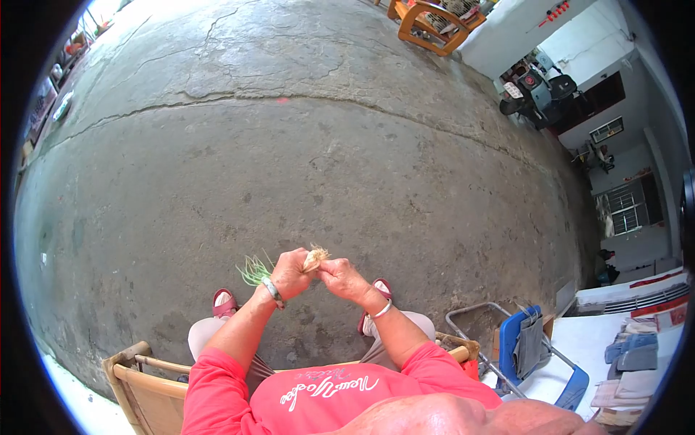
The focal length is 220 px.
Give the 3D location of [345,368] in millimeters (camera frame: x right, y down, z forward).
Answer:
(-19, 243, 314)

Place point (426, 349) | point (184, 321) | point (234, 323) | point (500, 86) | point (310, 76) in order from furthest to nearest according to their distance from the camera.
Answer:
point (500, 86) → point (310, 76) → point (184, 321) → point (426, 349) → point (234, 323)

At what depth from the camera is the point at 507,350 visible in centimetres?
63.7

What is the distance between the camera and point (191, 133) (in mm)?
775

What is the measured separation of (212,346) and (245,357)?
0.200ft

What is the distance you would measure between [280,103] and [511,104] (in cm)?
216.2

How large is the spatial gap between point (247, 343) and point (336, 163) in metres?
0.846

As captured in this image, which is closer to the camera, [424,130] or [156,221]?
[156,221]

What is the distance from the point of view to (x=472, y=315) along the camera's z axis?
42.60 inches

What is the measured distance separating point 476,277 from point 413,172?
697 millimetres

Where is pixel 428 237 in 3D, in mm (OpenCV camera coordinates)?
(355, 78, 1069)

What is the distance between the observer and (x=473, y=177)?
131.2 centimetres

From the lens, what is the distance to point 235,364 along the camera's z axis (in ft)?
0.884

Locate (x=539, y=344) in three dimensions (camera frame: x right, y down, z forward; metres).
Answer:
(0.869, 0.582, 0.669)

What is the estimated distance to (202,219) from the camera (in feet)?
2.409

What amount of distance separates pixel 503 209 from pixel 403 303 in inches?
41.72

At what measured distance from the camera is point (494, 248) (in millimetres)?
1238

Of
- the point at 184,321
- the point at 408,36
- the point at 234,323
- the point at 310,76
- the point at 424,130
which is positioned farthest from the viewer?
the point at 408,36

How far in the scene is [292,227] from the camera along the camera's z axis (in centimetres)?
86.1

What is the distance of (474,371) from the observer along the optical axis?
2.011 ft

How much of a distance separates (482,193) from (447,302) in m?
0.755

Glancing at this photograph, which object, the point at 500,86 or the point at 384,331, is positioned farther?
the point at 500,86
